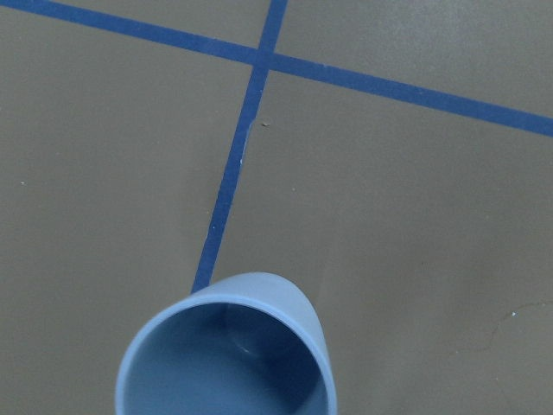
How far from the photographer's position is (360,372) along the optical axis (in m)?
0.240

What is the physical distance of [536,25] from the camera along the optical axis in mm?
223

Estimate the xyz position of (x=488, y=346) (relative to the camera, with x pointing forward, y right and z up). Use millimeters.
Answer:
(232, 123, -82)

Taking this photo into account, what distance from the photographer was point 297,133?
24.0 centimetres

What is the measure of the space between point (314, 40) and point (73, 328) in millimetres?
238

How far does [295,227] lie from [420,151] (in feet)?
0.282

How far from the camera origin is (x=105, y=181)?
0.254 metres

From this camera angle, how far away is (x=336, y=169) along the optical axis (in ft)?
0.781

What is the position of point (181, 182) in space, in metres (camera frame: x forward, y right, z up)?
(0.249, -0.060, 0.015)

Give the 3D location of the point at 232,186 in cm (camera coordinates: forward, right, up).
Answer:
(24.5, -2.7, 1.2)

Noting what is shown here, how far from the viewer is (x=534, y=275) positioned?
0.746 ft

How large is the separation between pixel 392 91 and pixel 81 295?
23.3 centimetres

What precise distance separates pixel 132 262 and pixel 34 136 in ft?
0.345

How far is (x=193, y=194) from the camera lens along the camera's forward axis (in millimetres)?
248

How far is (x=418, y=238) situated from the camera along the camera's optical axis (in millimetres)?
234

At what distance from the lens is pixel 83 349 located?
26.0 cm

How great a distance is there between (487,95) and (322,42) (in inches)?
3.92

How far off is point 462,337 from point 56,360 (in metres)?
0.257

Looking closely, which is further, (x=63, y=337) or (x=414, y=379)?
(x=63, y=337)

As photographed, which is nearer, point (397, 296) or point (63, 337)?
point (397, 296)

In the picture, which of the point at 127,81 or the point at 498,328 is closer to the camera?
the point at 498,328
